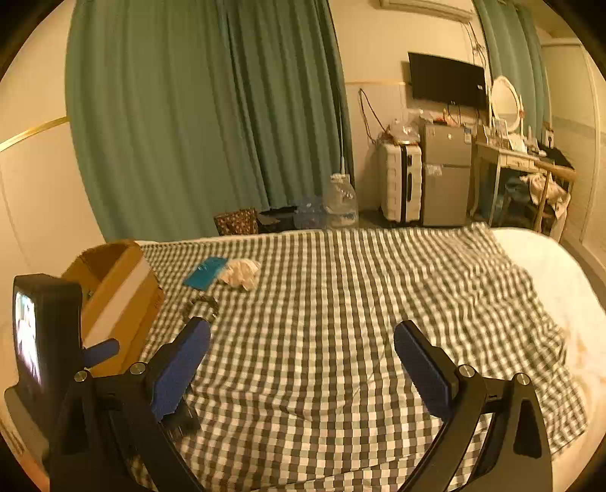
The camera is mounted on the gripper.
So how much further back is the spot at pixel 297,126 than the spot at pixel 472,229, then?
(A) 1.34 m (B) 0.20 m (C) 0.37 m (D) 0.71 m
=> (A) 1.34 m
Tell me how far it is between the spot at pixel 431,378 and the spot at pixel 233,273.
(A) 1.49 m (B) 0.20 m (C) 0.39 m (D) 0.76 m
=> (C) 0.39 m
Report the depth value at the spot at pixel 299,101.
(A) 1.66 m (B) 0.85 m
=> (A) 1.66 m
checking depth order, the spot at pixel 392,182 or the spot at pixel 431,378 nearer the camera?
(A) the spot at pixel 392,182 (B) the spot at pixel 431,378
=> (B) the spot at pixel 431,378
Need depth of the spot at pixel 233,273 from the camera.
(A) 0.23 m (B) 0.42 m
=> (B) 0.42 m
Estimate the camera's range to the spot at pixel 312,172.
(A) 9.03 m (B) 1.99 m (C) 4.23 m (D) 19.24 m
=> (B) 1.99 m
how far is the spot at pixel 392,182 from the spot at pixel 312,172 in real life
(A) 0.78 m (B) 0.30 m (C) 0.49 m
=> (A) 0.78 m
